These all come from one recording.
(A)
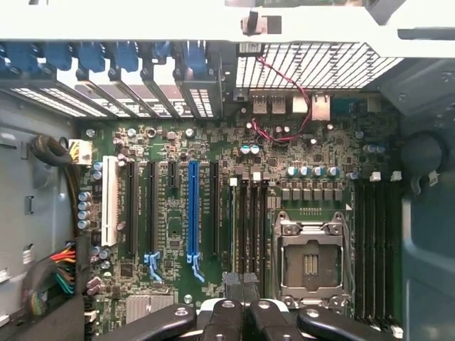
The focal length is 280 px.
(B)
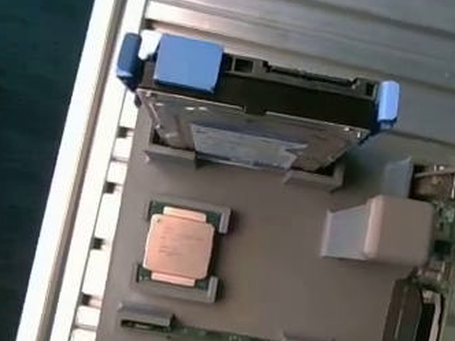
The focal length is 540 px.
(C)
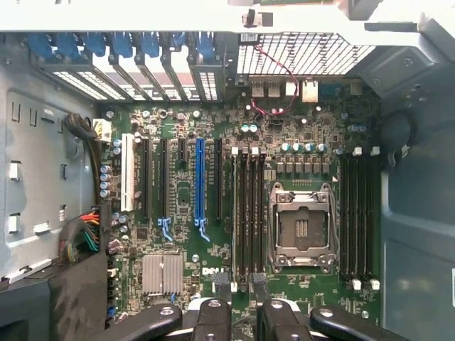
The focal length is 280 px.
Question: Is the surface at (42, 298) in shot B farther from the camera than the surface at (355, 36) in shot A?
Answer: Yep.

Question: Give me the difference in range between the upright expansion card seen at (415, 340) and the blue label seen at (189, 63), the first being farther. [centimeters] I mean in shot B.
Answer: 6.2 centimeters.

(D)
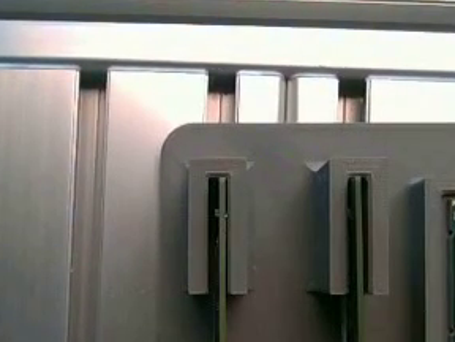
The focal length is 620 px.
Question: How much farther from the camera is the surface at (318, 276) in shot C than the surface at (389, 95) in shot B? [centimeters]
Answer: 10.1 centimeters.

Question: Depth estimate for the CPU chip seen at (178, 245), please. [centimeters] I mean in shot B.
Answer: 35.4 centimeters.

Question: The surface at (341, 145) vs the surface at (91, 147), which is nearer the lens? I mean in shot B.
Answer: The surface at (341, 145).

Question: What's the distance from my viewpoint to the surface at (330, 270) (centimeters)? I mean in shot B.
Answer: 36.7 centimeters.

